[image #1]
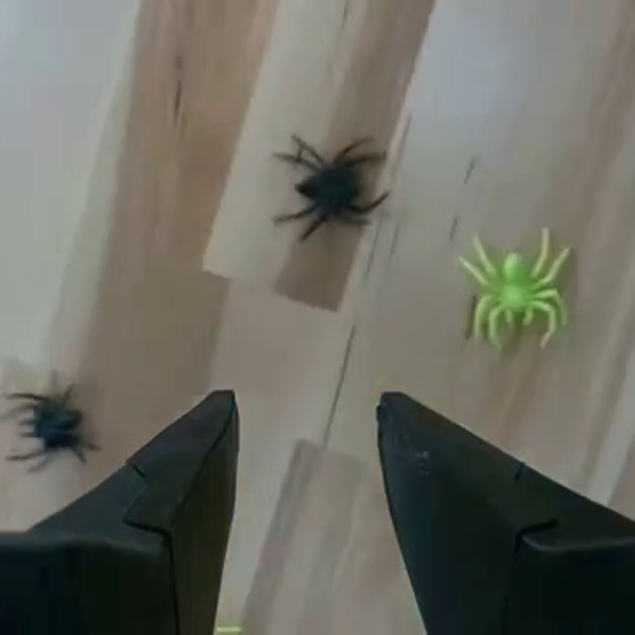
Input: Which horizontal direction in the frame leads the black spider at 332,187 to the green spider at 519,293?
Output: right
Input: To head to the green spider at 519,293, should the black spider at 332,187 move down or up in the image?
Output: down
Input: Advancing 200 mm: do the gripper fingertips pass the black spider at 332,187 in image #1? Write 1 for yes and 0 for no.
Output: 1
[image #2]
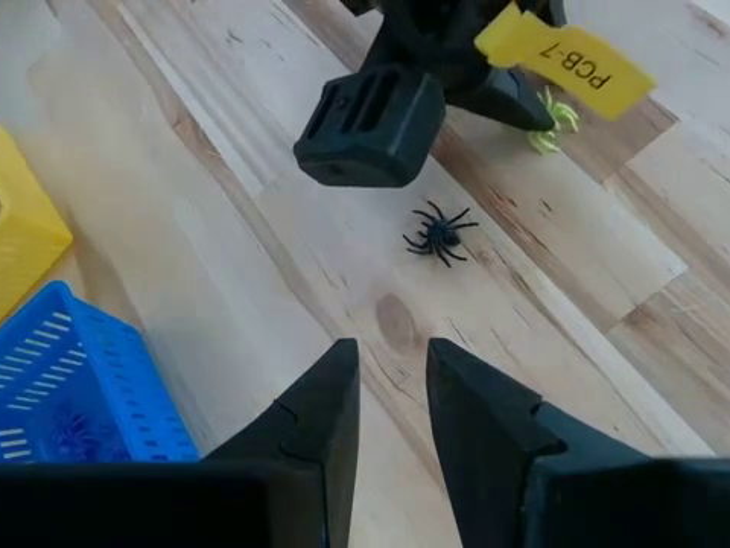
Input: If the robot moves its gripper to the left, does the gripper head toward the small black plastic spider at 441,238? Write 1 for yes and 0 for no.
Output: 0
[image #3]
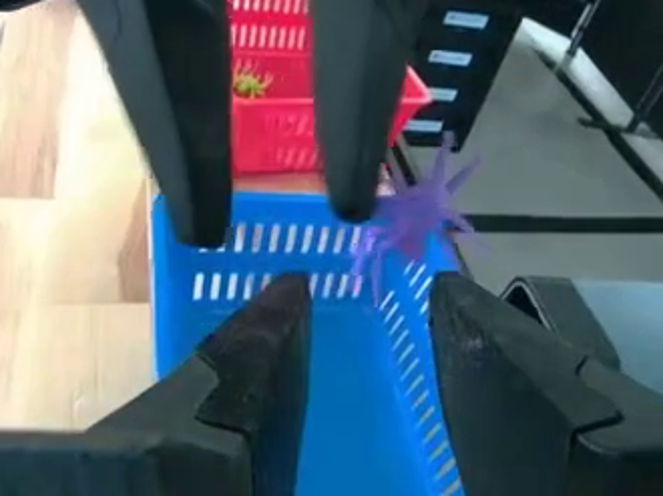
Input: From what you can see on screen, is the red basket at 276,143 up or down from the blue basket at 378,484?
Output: up
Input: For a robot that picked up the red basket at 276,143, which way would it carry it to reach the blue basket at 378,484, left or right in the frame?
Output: right
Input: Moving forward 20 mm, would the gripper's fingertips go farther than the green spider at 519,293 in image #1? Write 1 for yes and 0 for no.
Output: 0
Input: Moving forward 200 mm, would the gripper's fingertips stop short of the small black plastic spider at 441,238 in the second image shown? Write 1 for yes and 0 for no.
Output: 0
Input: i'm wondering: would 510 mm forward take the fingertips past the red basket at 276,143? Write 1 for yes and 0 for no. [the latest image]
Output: 1
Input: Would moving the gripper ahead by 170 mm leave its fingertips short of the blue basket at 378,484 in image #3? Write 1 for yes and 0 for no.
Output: 0
